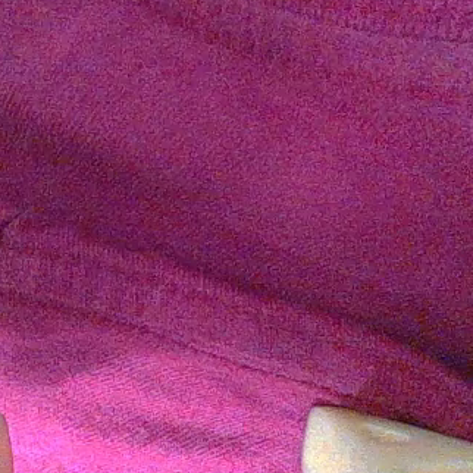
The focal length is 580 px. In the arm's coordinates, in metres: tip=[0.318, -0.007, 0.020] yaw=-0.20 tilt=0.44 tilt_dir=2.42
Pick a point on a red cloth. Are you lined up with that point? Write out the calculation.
Red cloth: pixel (246, 146)
Where the gripper would land: (175, 416)
Gap right in the picture: about 0.011 m
Gap up in the picture: about 0.046 m
Picture right, in the arm's axes = (cos(yaw), sin(yaw)) = (cos(-0.20), sin(-0.20)) = (0.980, -0.199)
Picture up, in the arm's axes = (-sin(yaw), cos(yaw)) = (0.199, 0.980)
Move = gap right * picture right + gap up * picture up = 0.011 * (0.980, -0.199) + 0.046 * (0.199, 0.980) = (0.020, 0.043) m
Target = tip + move = (0.318, -0.007) + (0.020, 0.043) = (0.338, 0.036) m
Length of the move = sqrt(0.020^2 + 0.043^2) = 0.047 m
Lined up (within 0.02 m)? 0.047 >= 0.02, so no
